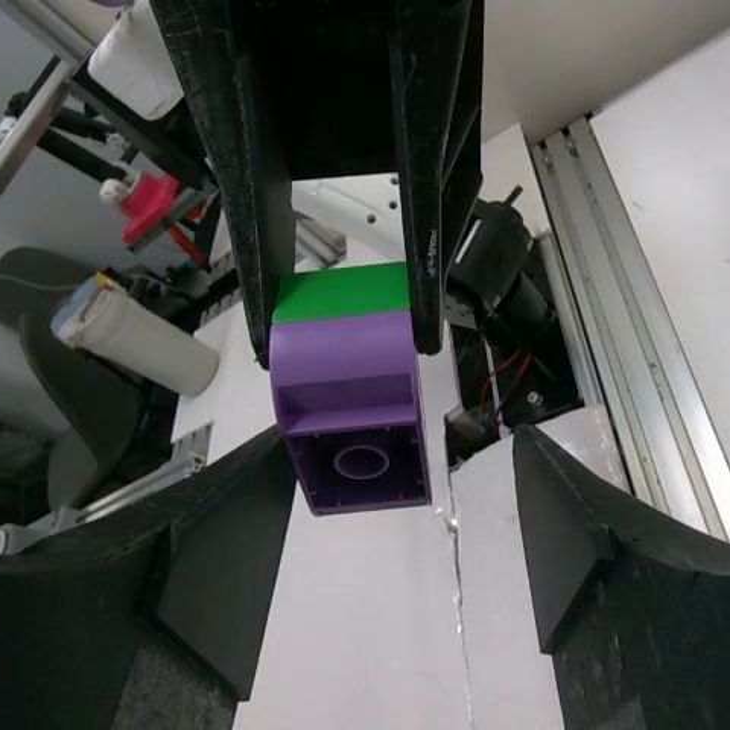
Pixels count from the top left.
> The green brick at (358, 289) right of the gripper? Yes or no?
no
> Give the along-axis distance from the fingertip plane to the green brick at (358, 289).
2.1 cm
